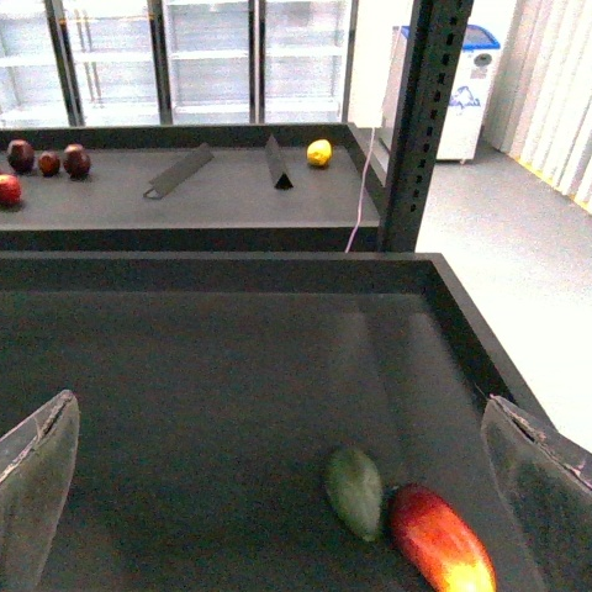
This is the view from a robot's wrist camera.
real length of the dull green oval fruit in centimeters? Maybe 9.0 cm.
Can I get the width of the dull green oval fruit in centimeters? roughly 5.5 cm
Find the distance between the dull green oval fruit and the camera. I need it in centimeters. I'd estimate 48.1 cm.
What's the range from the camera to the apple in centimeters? Roughly 42.9 cm from the viewpoint.
